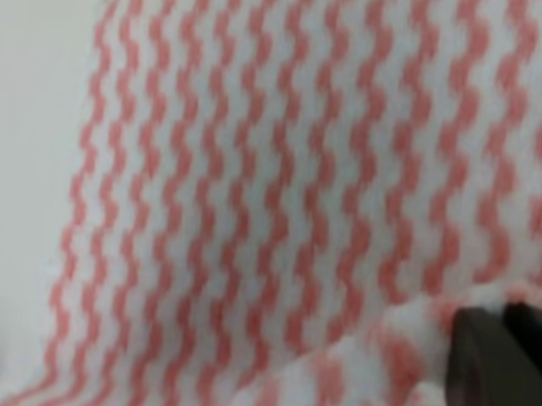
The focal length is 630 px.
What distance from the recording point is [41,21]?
10.24 inches

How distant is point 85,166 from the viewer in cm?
22.7

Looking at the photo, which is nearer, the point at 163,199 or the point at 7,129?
the point at 163,199

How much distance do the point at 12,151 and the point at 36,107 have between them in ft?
0.07

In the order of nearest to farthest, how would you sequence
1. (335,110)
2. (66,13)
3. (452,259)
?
(452,259) < (335,110) < (66,13)

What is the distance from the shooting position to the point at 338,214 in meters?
0.17

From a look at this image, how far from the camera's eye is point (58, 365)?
18.4 centimetres

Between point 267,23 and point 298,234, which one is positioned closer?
point 298,234

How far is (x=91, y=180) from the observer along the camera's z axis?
0.713 ft

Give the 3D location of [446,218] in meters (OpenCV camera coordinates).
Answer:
(0.048, 0.004, 0.175)

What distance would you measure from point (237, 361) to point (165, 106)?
97mm

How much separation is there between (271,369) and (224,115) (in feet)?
0.28

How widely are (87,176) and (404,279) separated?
121 mm

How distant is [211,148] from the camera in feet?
0.63

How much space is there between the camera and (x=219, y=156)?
0.19 meters

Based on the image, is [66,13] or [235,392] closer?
[235,392]

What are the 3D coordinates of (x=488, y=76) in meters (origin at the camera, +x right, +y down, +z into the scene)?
(0.064, -0.037, 0.190)

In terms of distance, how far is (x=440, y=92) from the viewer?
19.1 cm

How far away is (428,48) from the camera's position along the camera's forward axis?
0.20 m

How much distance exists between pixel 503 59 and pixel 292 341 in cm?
10.3

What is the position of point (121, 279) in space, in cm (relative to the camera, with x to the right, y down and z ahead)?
(-4.4, 2.2, 18.3)

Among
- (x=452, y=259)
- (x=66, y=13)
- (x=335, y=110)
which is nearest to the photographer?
(x=452, y=259)

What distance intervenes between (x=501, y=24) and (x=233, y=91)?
0.08 m
